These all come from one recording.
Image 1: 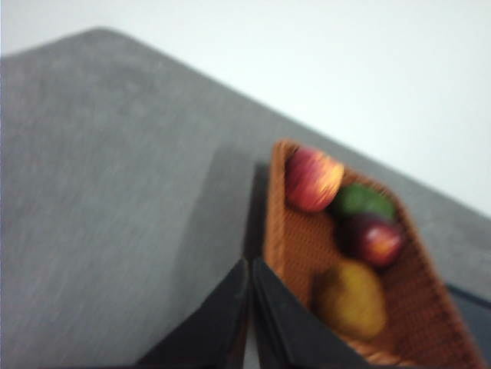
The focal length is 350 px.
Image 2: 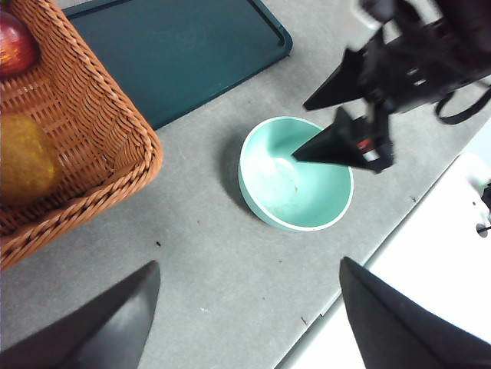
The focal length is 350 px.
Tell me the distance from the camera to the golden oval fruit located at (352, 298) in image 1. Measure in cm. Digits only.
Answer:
28.7
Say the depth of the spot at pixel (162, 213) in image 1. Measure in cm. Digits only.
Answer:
33.4
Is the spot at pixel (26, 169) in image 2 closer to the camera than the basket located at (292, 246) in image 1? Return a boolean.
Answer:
True
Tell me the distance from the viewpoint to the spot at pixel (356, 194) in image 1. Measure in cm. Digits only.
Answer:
43.4
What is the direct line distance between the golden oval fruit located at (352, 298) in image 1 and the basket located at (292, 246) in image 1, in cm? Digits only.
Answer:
9.7
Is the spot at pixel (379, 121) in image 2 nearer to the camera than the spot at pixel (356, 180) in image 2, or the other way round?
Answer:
spot at pixel (379, 121) in image 2
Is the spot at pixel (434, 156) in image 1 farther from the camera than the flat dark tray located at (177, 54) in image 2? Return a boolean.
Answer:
True
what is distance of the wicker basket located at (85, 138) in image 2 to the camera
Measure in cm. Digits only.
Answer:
32.7
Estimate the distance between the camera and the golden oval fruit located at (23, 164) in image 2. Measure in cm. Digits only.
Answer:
26.2
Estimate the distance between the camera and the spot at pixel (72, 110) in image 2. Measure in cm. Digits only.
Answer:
32.6
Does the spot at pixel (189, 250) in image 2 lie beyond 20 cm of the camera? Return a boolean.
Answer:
True
